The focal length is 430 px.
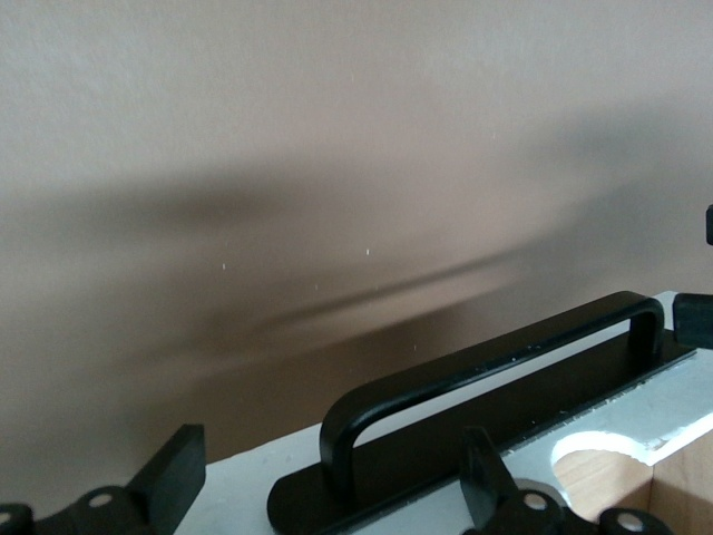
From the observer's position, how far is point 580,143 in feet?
1.162

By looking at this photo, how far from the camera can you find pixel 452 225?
12.64 inches

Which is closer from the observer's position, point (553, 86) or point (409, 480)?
point (409, 480)

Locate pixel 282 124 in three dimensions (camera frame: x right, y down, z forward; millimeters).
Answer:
(-45, -85, 248)

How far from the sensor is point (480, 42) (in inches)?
11.28

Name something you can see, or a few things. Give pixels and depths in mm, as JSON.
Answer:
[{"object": "bend", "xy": [340, 446], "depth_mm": 144}, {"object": "panel", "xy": [223, 492], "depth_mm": 159}]

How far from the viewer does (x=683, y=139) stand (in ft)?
1.356

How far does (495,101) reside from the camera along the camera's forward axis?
12.00 inches

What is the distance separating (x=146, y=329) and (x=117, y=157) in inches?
3.77

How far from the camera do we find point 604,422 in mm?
174

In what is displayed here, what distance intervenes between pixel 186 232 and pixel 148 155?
44mm

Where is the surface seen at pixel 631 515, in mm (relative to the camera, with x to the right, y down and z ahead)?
(60, 53, 94)

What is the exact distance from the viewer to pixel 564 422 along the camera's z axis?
173mm

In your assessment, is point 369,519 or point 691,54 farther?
point 691,54

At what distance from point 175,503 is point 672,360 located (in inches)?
8.37

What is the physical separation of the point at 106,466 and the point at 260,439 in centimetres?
9.4

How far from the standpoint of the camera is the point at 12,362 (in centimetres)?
22.2

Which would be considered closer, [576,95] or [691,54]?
[576,95]
